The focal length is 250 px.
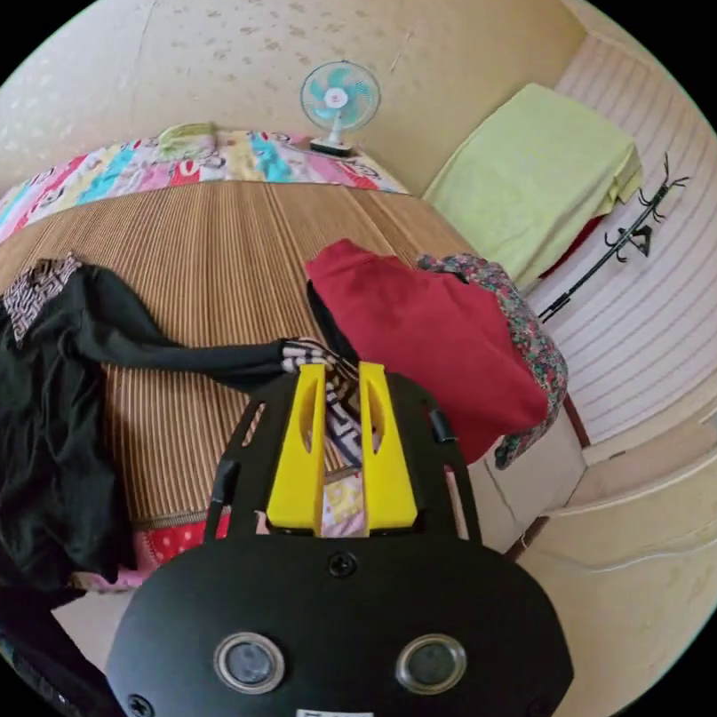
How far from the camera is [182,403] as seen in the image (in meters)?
0.316

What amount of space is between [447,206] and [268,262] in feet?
6.339

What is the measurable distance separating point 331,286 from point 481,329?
273 mm

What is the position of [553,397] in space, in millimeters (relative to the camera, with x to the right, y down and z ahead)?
(521, 95, 545)

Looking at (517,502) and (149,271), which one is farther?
(517,502)

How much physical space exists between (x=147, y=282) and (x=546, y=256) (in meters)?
2.065

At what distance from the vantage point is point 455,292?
0.472m

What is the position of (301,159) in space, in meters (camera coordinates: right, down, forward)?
(-0.265, -1.005, 1.012)

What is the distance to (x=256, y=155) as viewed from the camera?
0.933 m

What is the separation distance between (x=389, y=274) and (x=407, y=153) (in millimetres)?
1790

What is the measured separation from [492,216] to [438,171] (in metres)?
0.642

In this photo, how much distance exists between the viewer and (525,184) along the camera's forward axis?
128.0 centimetres

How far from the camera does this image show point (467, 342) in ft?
1.289

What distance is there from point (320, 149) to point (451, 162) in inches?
45.63

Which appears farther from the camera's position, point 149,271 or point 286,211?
point 286,211

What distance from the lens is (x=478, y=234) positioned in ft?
5.554

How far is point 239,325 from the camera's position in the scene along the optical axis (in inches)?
16.78

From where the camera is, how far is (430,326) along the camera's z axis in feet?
1.324

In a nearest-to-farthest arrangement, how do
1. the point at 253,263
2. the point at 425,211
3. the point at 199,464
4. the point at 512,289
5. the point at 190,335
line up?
the point at 199,464, the point at 190,335, the point at 253,263, the point at 512,289, the point at 425,211

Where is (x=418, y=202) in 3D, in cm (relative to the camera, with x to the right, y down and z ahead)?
(28.6, -73.0, 103.2)

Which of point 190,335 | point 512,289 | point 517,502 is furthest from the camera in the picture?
point 517,502

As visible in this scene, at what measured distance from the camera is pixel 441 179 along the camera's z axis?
69.67 inches

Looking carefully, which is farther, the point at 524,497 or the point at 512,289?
the point at 524,497
